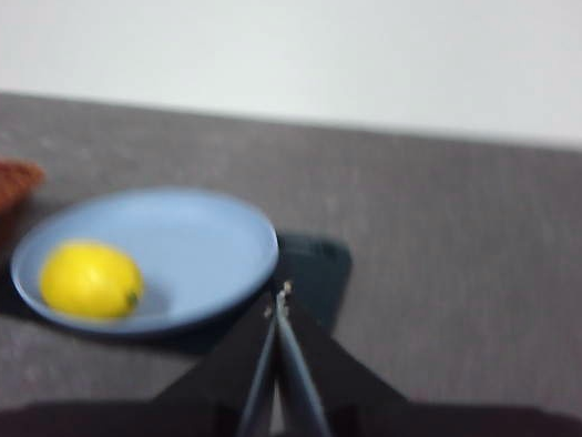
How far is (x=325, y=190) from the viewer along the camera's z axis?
1.859ft

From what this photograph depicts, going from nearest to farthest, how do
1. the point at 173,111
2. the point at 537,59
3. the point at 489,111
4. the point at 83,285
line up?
the point at 83,285 < the point at 537,59 < the point at 489,111 < the point at 173,111

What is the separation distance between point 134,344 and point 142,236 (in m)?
0.13

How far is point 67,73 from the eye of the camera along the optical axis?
2.754 ft

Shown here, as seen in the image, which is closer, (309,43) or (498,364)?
(498,364)

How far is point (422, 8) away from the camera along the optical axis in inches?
26.85

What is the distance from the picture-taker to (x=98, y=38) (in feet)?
2.62

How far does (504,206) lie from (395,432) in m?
0.53

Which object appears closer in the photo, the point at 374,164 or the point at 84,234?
the point at 84,234

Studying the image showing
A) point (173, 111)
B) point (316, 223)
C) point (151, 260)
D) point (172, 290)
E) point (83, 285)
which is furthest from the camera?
point (173, 111)

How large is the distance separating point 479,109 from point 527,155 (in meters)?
0.10

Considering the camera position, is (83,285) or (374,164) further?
(374,164)

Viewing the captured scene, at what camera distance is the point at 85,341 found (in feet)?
1.11

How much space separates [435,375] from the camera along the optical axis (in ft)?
1.08

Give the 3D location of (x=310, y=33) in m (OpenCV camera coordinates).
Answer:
(0.029, -0.270, 0.728)

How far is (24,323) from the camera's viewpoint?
0.35 meters

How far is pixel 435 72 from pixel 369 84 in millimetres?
93

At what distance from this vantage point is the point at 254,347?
9.8cm

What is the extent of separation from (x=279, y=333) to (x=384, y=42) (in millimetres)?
675

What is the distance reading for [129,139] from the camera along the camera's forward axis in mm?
694

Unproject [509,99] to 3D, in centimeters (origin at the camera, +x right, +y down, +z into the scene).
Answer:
(30.8, -16.9, 71.5)

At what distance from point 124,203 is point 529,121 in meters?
0.57

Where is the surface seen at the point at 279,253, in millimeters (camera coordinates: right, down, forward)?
(-10, 31, 441)
